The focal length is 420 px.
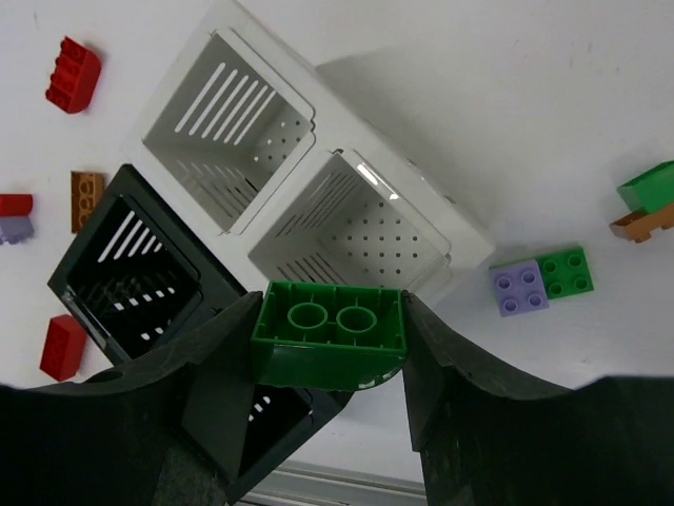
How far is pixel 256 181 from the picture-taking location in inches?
12.25

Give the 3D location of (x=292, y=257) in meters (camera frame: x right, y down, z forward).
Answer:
(-0.032, 0.005, 0.248)

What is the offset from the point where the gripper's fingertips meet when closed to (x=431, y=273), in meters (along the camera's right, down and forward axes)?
(0.046, -0.008, 0.045)

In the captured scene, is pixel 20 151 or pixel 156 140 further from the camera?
pixel 20 151

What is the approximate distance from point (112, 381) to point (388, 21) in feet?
1.03

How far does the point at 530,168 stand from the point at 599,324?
0.12m

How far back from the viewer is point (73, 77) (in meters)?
0.38

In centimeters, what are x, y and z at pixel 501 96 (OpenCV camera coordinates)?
(11.0, -10.9, 29.1)

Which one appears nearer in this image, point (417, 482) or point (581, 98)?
point (581, 98)

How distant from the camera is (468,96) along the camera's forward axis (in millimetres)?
297

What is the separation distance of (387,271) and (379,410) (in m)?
0.13

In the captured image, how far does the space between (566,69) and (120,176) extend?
0.29 metres

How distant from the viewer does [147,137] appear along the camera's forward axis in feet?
0.76

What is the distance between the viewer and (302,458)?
38.1 centimetres

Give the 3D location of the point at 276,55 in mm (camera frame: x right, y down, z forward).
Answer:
(-34, -95, 202)

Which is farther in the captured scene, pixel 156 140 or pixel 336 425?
pixel 336 425

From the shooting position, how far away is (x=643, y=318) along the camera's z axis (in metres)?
0.28

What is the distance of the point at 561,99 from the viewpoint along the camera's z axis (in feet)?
0.92

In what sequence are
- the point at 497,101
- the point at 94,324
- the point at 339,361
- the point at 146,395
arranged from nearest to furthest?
the point at 146,395 < the point at 339,361 < the point at 94,324 < the point at 497,101

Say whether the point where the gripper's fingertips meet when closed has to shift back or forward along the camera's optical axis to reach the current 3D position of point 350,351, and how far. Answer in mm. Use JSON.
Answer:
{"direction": "back", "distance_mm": 29}

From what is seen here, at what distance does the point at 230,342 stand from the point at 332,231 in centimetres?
21.1

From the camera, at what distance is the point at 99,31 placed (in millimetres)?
388

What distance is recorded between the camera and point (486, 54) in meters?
0.29

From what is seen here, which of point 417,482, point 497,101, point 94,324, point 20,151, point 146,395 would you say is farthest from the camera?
point 20,151

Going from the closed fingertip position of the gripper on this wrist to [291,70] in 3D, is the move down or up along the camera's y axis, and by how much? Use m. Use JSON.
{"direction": "up", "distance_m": 0.107}

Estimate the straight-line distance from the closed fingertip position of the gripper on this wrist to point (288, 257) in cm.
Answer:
10.1
